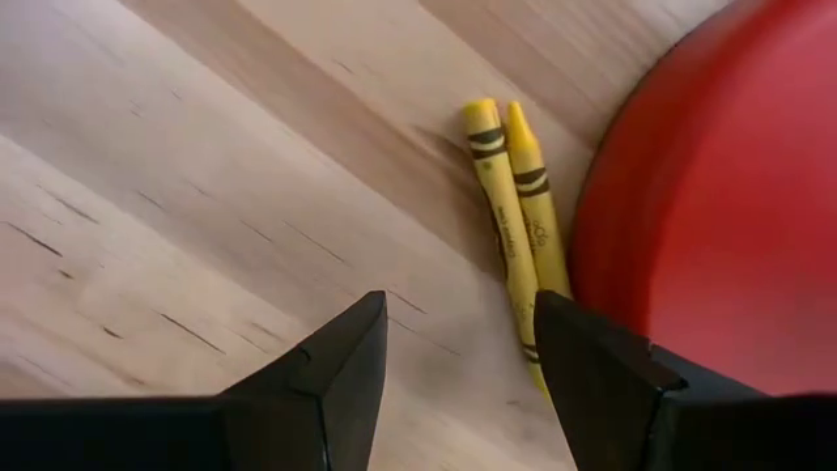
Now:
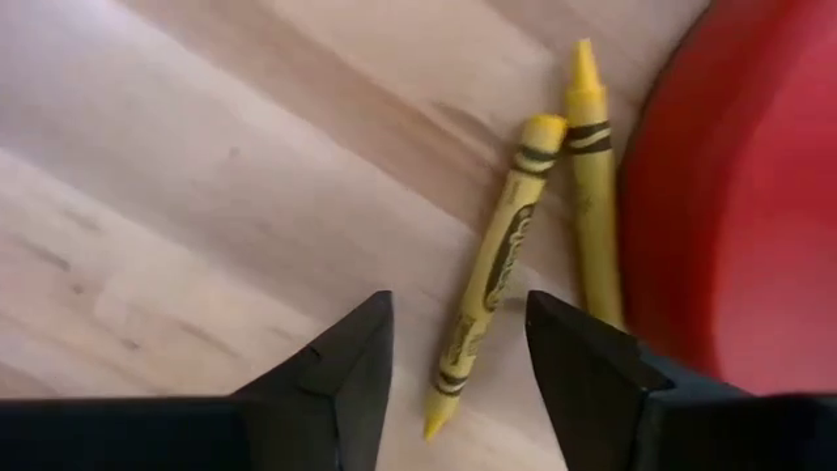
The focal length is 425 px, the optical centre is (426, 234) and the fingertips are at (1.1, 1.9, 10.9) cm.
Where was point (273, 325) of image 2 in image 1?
[256, 321]
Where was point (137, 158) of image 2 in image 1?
[138, 156]
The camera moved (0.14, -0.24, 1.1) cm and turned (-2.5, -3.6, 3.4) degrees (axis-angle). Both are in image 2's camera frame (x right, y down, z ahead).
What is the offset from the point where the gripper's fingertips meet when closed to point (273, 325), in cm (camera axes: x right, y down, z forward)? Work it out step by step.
Match in image 1: (256, 321)
Lens distortion: small
Corrected for the turn = (256, 321) rotated by (2.5, 3.6, -3.4) degrees = (292, 309)
Shift in x = 292 - 273 = 19 px
Pixels from centre = 292 - 426 = -134 px
Depth = (focal length * move right - pixels from centre * move ahead) / shift = (425 * 0.14 - (-134) * 1.1) / 19 = (59.5 - (-147.4)) / 19 = 206.9 / 19 = 10.9 cm
Right of the camera = (x - centre x) * depth / focal length = (273 - 426) * 10.9 / 425 = -3.9 cm
Down from the camera = (y - centre y) * depth / focal length = (325 - 234) * 10.9 / 425 = 2.3 cm
Offset = (right, down, depth) - fingertips = (-3.9, 2.3, 10.9) - (1.1, 1.9, 10.9) = (-5.0, 0.4, 0.0) cm
Between the fingers? maybe
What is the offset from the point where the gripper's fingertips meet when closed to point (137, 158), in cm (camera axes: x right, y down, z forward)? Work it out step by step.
Match in image 1: (138, 156)
Lens distortion: small
Corrected for the turn = (138, 156) rotated by (2.5, 3.6, -3.4) degrees = (169, 156)
Shift in x = 169 - 137 = 32 px
Pixels from centre = 169 - 426 = -257 px
Depth = (focal length * move right - pixels from centre * move ahead) / shift = (425 * 0.14 - (-257) * 1.1) / 32 = (59.5 - (-282.7)) / 32 = 342.2 / 32 = 10.7 cm
Right of the camera = (x - centre x) * depth / focal length = (137 - 426) * 10.7 / 425 = -7.3 cm
Down from the camera = (y - centre y) * depth / focal length = (158 - 234) * 10.7 / 425 = -1.9 cm
Offset = (right, down, depth) - fingertips = (-7.3, -1.9, 10.7) - (1.1, 1.9, 10.9) = (-8.4, -3.8, -0.2) cm
Between the fingers? no
